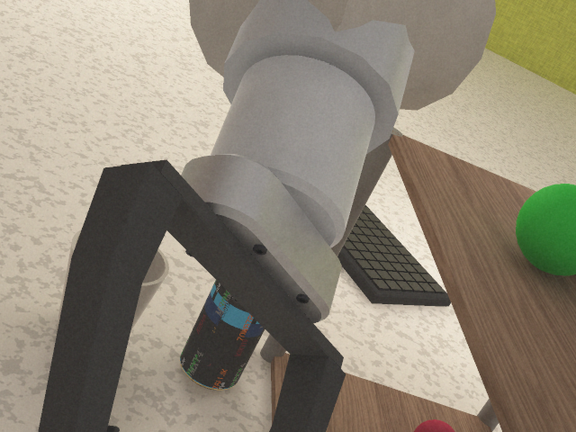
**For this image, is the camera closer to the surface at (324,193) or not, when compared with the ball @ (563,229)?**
Yep

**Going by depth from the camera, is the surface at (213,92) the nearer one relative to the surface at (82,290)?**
Nope

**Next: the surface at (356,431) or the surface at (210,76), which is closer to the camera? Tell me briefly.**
The surface at (356,431).

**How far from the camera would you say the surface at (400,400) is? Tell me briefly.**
About 70.8 cm.

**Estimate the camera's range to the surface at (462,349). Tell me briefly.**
Around 86.3 cm.

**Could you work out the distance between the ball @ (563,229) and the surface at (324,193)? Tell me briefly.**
Straight line: 21.6 cm.

